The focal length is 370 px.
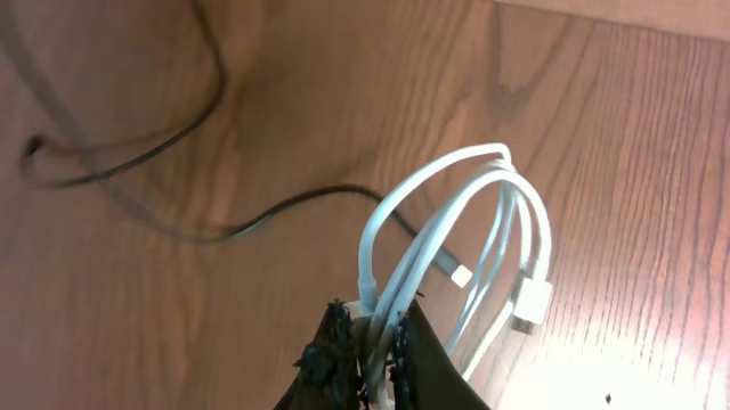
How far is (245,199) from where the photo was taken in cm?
32.7

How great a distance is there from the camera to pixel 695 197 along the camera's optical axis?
0.29m

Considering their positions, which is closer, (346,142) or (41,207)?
(346,142)

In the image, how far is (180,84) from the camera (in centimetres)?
34.4

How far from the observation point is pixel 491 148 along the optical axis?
0.30 m

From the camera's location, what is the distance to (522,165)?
0.31 metres

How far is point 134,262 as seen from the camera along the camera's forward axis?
332 millimetres

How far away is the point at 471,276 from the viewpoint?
0.30 m

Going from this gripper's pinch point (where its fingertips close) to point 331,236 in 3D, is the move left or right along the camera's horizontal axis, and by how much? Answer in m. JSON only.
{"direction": "left", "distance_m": 0.026}

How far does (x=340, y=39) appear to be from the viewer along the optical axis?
0.33 m

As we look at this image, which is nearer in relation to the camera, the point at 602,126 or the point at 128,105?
the point at 602,126

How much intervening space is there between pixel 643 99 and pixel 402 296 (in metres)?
0.33

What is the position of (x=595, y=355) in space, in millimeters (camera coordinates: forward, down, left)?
(288, 120, -184)

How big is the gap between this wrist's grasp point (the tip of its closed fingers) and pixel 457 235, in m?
0.23

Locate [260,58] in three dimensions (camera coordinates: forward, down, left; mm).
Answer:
(337, -132, 92)

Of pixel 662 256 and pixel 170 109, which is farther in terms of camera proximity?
pixel 170 109

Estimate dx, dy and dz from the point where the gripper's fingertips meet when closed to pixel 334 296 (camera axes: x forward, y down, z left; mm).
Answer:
(217, 44, 22)

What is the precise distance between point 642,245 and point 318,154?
27.4 cm

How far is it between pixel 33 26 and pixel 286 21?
0.26 metres

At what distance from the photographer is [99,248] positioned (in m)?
0.34

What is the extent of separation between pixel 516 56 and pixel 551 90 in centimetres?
4.2

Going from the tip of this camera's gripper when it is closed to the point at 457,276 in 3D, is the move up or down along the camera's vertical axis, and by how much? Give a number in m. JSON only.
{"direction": "down", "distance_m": 0.025}

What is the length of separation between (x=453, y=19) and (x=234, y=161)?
0.23m

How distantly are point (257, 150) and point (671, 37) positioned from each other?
1.187 feet

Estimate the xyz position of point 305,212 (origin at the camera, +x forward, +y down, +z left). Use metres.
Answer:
(0.321, 0.008, 0.049)
